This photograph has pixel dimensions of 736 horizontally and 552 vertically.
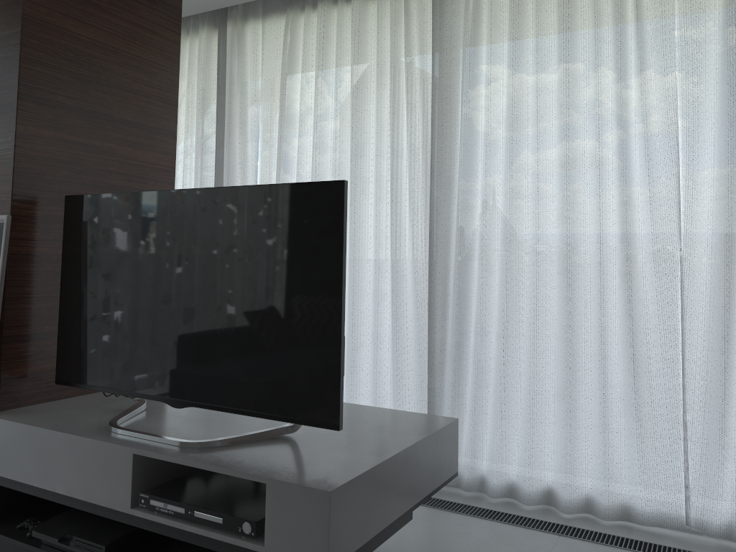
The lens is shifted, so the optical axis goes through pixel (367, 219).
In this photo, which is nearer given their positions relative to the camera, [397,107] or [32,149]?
[32,149]

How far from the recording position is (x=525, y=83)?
2954 millimetres

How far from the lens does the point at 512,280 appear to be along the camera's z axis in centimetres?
288

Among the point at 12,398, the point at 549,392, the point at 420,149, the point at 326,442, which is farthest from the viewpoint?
the point at 420,149

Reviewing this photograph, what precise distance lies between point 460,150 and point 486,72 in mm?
398

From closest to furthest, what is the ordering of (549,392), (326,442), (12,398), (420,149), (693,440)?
(326,442) < (12,398) < (693,440) < (549,392) < (420,149)

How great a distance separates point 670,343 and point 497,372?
29.3 inches

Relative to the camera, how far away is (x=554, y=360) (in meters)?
2.82

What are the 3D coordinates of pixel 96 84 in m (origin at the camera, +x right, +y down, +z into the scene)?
(-1.13, -0.56, 2.64)

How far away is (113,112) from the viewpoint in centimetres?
272

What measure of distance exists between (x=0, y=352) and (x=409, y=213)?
6.14 feet

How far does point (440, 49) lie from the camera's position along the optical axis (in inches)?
124

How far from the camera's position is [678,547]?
2.41 metres

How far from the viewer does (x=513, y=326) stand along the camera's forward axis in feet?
9.43

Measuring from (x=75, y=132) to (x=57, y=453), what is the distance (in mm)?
1233

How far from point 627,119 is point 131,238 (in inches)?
80.2

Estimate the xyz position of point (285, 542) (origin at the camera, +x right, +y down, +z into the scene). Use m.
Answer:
(-0.20, 0.80, 1.58)

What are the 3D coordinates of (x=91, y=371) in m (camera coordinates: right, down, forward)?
(-0.98, 0.54, 2.26)

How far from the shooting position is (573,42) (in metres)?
2.82

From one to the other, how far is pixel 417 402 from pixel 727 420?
52.6 inches

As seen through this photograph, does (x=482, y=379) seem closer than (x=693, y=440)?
No

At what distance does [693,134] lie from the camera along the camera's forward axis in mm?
2578

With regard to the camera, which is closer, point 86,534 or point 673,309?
point 86,534
